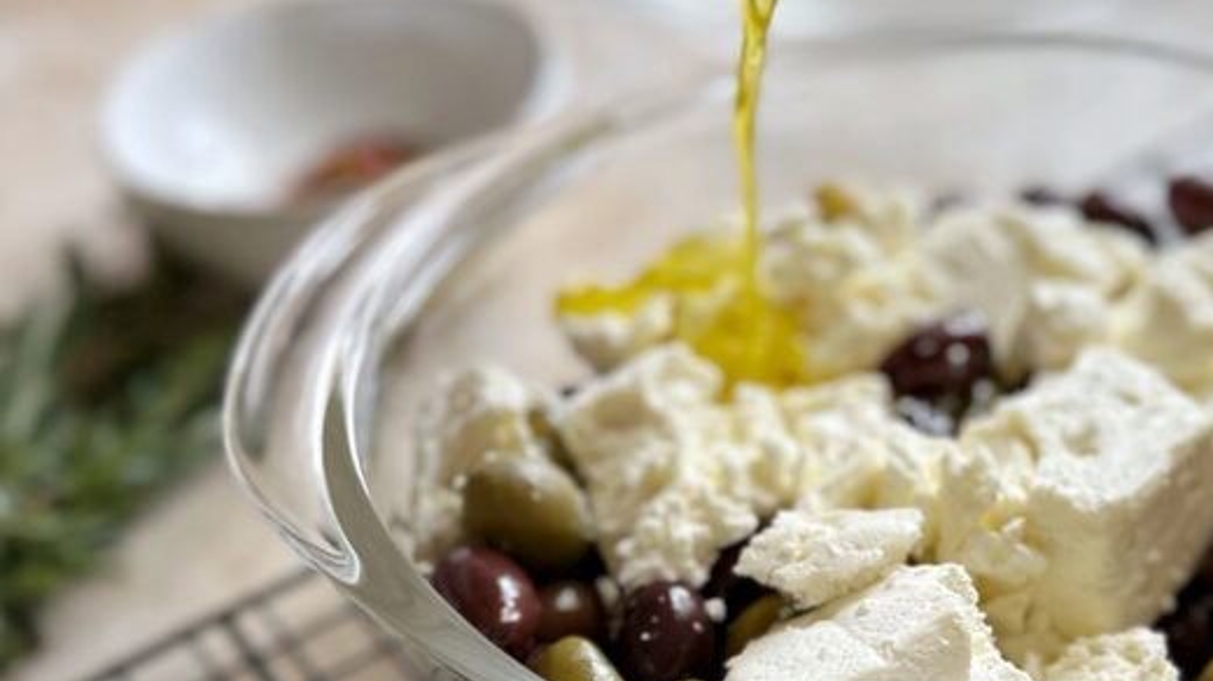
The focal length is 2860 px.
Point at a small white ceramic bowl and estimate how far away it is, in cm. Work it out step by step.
Location: (304, 108)
Edges: (113, 169), (540, 33)
Size in the image = sqrt((540 - 113)^2 + (169 - 33)^2) = 448 px
True size ≈ 10.1 cm
Depth = focal length * true size / size in the image = 2860 * 10.1 / 448 = 64.5 cm
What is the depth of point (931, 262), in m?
0.523
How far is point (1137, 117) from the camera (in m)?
0.651
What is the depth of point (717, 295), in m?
0.514
